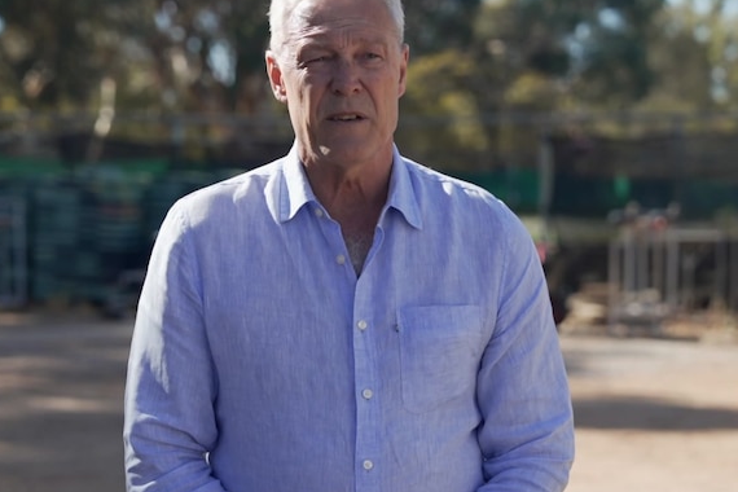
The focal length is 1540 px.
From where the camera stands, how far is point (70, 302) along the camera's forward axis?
1892cm

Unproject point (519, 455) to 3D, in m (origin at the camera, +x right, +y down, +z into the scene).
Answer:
(0.26, 0.36, 2.64)

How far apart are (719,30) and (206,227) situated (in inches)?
2356

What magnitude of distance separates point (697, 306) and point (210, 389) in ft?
56.2

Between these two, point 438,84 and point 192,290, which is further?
point 438,84

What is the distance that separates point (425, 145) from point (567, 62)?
2067 centimetres

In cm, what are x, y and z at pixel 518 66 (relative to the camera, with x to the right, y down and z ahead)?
(427, -512, 4401)

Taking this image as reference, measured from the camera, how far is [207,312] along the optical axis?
258 cm

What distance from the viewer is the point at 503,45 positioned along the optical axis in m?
43.2

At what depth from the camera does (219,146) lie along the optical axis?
20.3 m

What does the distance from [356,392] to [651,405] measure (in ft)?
30.8

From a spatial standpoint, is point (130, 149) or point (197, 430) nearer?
point (197, 430)

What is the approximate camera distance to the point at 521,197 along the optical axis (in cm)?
1932

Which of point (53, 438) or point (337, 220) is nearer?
point (337, 220)

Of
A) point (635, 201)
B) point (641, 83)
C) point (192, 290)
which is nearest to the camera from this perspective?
point (192, 290)

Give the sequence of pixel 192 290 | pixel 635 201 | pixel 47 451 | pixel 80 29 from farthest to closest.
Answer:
pixel 80 29 → pixel 635 201 → pixel 47 451 → pixel 192 290

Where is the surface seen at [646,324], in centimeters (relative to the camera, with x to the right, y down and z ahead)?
(308, 87, 1698)

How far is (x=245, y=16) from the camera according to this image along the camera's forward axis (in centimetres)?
3599

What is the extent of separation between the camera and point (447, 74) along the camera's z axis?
36.4 m

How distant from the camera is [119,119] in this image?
20.2 meters

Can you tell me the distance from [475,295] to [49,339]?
13.8m

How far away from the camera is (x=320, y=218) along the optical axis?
8.56ft

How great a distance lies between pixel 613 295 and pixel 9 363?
22.5 ft
